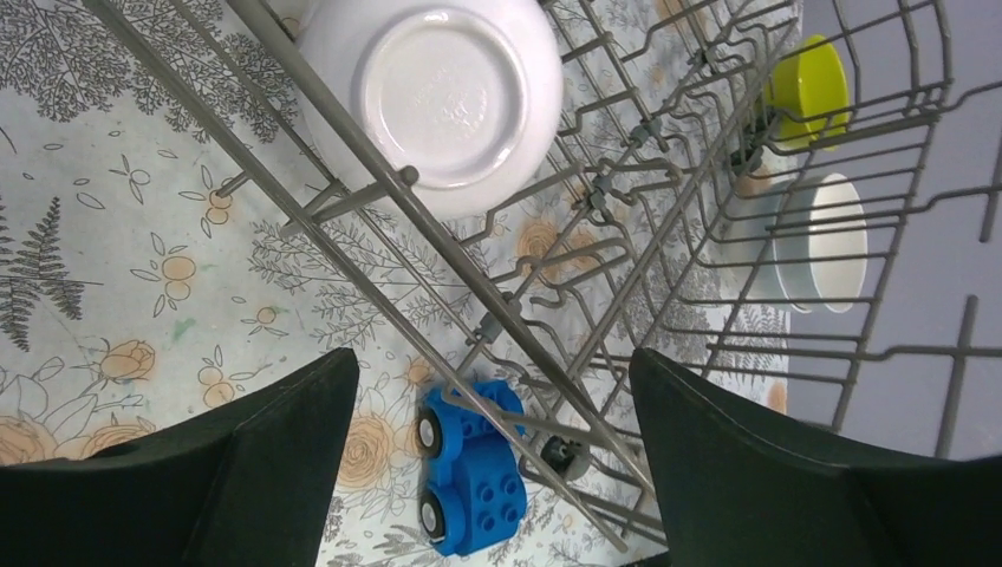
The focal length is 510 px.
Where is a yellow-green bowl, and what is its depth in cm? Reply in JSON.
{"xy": [819, 88], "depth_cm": 53.2}
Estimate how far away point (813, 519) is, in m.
0.06
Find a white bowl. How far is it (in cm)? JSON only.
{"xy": [440, 70], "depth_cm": 17.1}
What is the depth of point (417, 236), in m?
0.30
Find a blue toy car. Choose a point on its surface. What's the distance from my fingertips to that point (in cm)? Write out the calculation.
Where the fingertips would meet: pixel (496, 353), depth ≈ 14.9 cm
Blue toy car: pixel (474, 502), depth ≈ 27.5 cm
Ahead = object depth − fingertip depth = 27.5 − 14.9 = 12.6 cm
Right of the fingertips ≈ -1.4 cm
Down from the fingertips ≈ 9.7 cm
Total distance = √(ahead² + right² + down²) = √(12.6² + (-1.4)² + 9.7²) = 16.0 cm
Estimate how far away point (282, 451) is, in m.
0.10
